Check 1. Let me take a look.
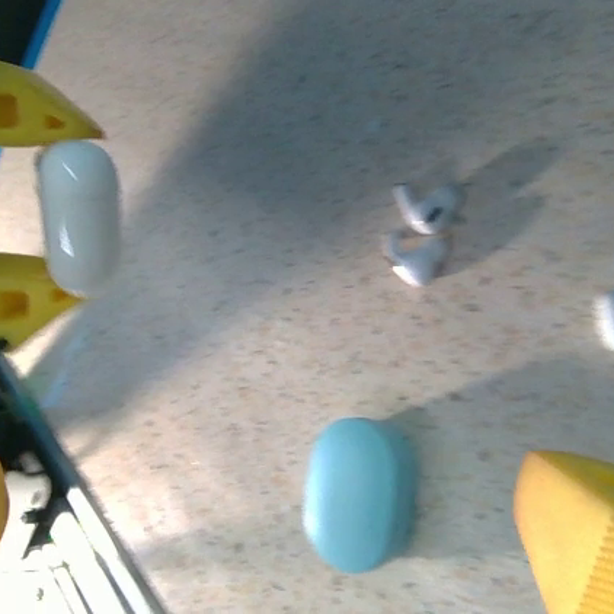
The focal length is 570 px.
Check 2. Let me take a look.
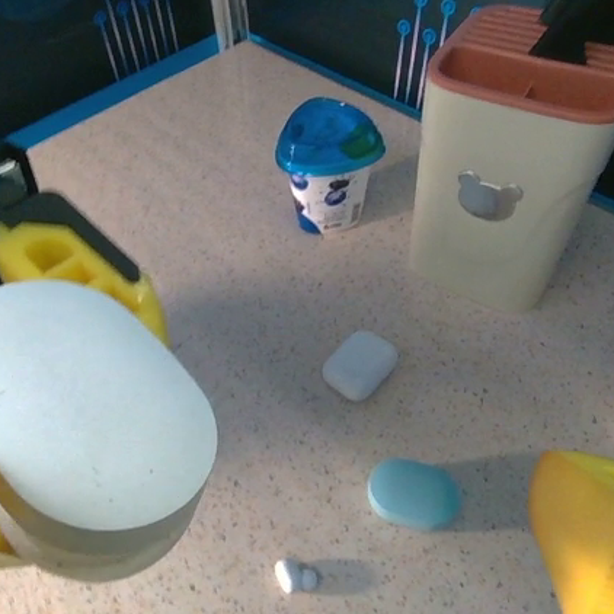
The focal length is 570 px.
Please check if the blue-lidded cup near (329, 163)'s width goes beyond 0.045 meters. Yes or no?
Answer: Yes
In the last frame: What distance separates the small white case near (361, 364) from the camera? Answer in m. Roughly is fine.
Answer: 0.45 meters, roughly.
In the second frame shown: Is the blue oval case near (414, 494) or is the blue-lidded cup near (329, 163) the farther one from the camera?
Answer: The blue-lidded cup is the farther one.
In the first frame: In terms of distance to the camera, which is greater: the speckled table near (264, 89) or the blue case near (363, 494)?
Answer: The speckled table is deeper.
